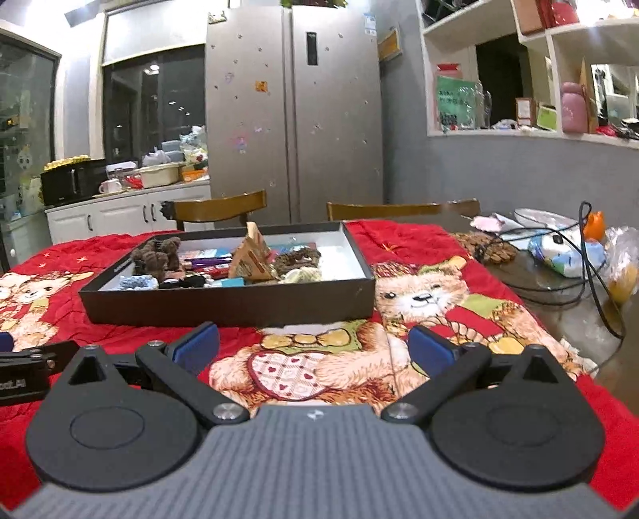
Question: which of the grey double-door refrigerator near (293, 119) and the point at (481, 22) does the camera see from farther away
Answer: the grey double-door refrigerator near (293, 119)

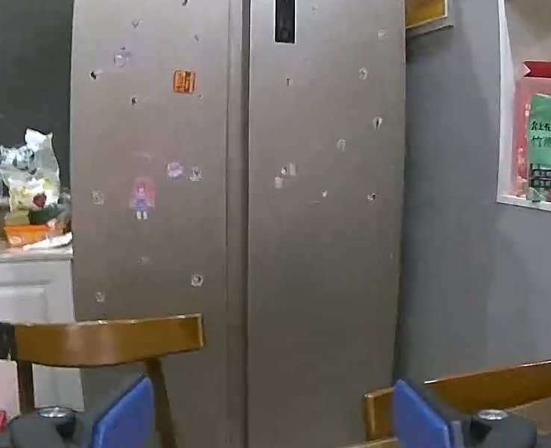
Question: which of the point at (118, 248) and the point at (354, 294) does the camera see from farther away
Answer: the point at (354, 294)

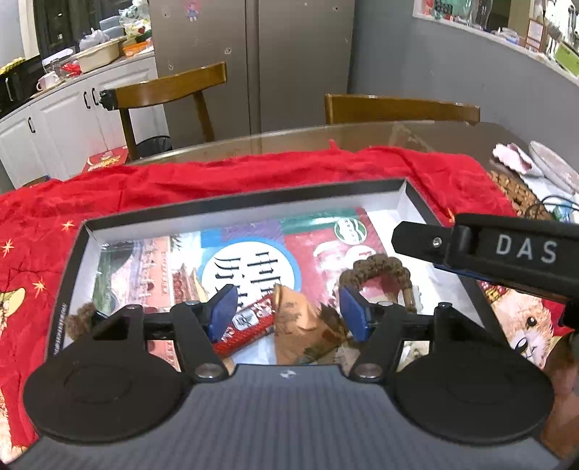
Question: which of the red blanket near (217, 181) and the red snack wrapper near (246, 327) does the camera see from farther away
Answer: the red blanket

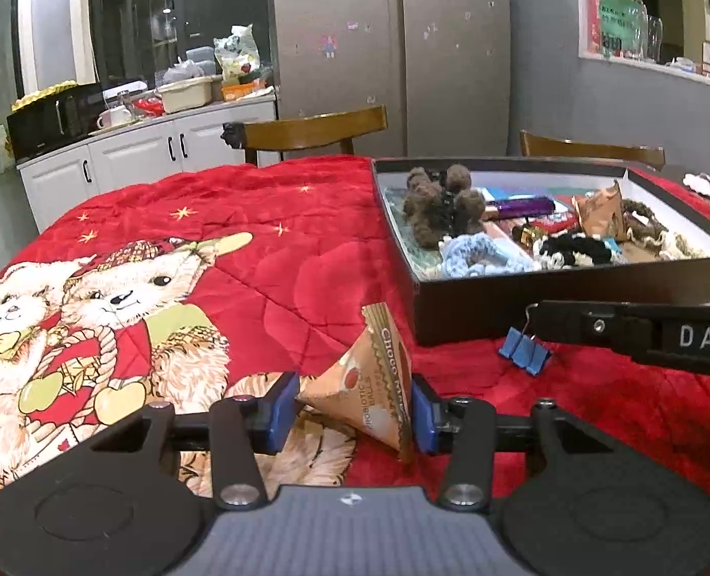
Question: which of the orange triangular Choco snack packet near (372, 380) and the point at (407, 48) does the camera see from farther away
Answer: the point at (407, 48)

